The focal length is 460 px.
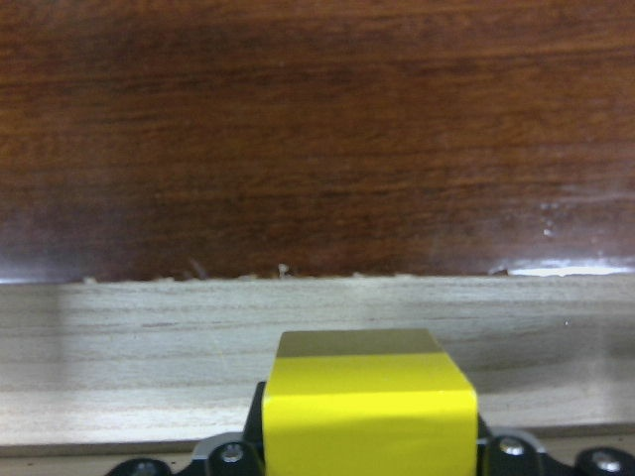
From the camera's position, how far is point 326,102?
0.369ft

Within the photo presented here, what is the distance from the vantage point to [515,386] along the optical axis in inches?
8.15

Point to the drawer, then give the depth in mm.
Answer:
[150, 357], 204 mm

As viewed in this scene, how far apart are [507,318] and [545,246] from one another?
10.1 cm

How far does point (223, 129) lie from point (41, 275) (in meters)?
0.057

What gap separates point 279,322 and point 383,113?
0.118 m

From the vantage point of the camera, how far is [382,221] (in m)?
0.114

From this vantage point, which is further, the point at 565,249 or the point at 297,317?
the point at 297,317

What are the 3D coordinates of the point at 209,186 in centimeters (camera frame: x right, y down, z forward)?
(-2.7, -1.3, 11.2)

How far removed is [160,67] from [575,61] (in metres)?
0.102

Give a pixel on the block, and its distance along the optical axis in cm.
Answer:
(367, 407), 11.3 cm

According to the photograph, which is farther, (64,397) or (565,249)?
(64,397)

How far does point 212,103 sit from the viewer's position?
0.112 m

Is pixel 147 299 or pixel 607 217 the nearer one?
pixel 607 217

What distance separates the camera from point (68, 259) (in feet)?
0.368

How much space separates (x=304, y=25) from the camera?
112 mm

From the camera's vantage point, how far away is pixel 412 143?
11.3cm

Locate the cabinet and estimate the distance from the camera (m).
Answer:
(317,129), 0.113 m

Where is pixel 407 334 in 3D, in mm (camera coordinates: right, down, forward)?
(29, 32, 154)

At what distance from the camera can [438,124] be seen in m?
0.113
